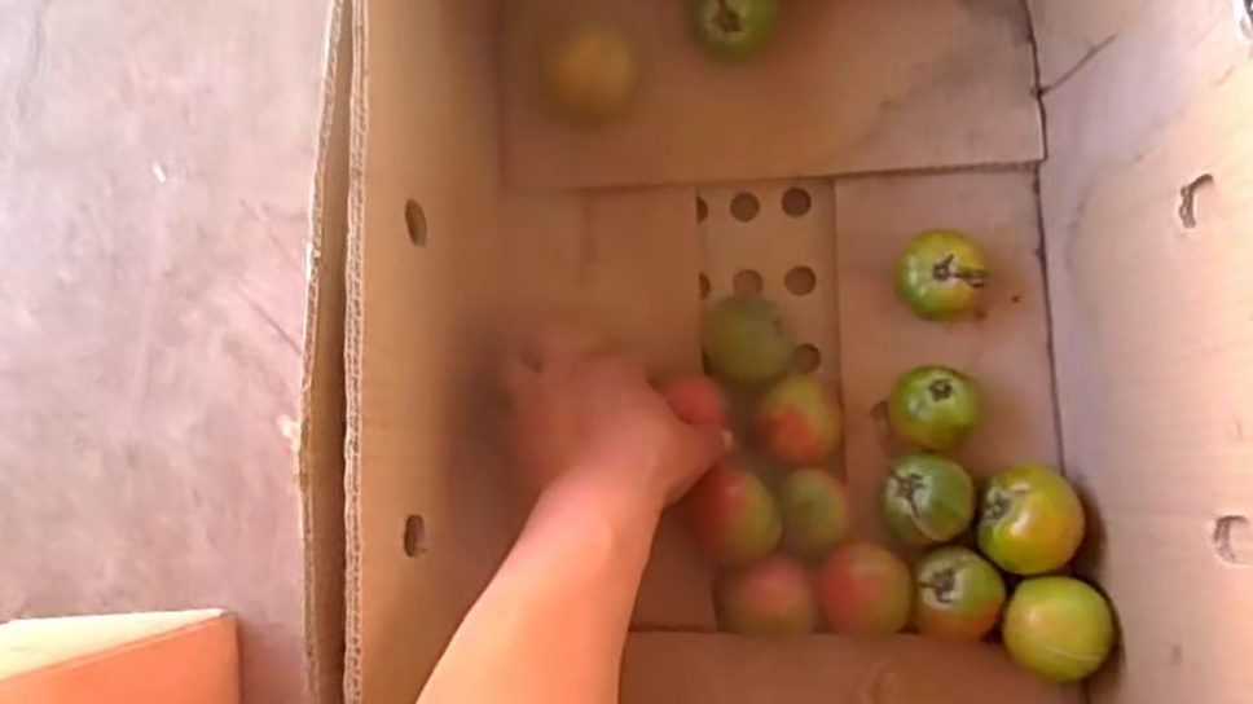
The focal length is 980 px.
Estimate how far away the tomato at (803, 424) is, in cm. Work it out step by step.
Opposite edges: (798, 374), (798, 465)
True size ≈ 5.3 cm
Size in the image = 465 − 374 = 91 px
Depth = focal length × true size ÷ size in the image = 980 × 5.3 ÷ 91 = 57.1 cm
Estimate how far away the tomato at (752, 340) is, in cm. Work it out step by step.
Opposite edges: (701, 346), (793, 346)
True size ≈ 5.3 cm
Size in the image = 793 − 701 = 92 px
Depth = focal length × true size ÷ size in the image = 980 × 5.3 ÷ 92 = 56.5 cm
